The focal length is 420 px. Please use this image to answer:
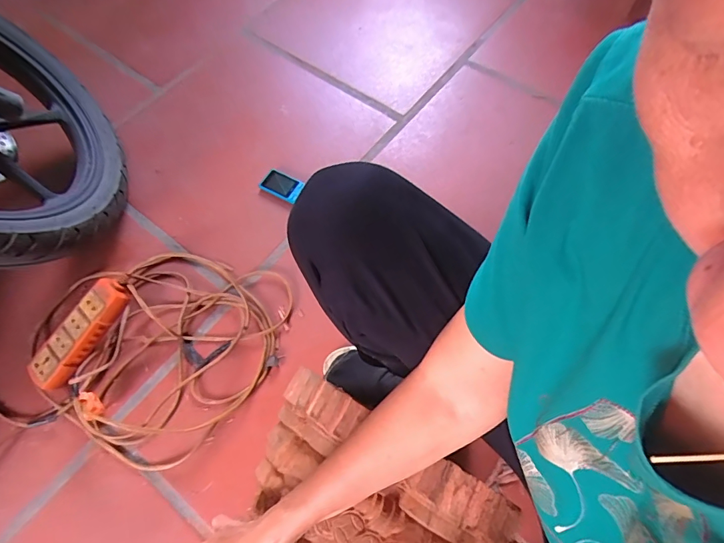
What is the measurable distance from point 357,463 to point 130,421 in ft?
1.57

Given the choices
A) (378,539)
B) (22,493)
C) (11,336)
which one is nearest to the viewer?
(378,539)

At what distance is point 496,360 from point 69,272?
78.4cm

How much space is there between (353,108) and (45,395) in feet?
2.63

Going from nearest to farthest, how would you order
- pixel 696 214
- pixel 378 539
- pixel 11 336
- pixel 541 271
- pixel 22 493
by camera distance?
pixel 696 214 < pixel 541 271 < pixel 378 539 < pixel 22 493 < pixel 11 336

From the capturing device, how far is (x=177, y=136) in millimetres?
890

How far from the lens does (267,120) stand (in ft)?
2.92

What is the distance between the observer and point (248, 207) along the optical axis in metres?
0.83

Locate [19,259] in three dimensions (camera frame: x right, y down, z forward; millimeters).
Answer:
(-492, -17, 606)

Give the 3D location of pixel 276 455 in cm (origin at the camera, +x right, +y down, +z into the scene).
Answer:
(-9.7, 20.8, 47.7)

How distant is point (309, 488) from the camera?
392 millimetres

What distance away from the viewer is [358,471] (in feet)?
1.24

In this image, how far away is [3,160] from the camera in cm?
66.3

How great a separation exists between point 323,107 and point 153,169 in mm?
381

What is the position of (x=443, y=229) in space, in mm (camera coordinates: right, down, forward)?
(67, -35, 349)

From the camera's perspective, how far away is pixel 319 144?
34.05 inches

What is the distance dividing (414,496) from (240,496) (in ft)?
1.02

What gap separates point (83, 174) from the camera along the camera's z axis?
753 millimetres

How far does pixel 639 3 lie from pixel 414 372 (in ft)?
3.83

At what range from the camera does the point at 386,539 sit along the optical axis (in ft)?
1.39

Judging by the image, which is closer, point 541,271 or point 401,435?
point 541,271

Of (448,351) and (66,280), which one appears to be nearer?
(448,351)

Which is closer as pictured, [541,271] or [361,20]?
[541,271]
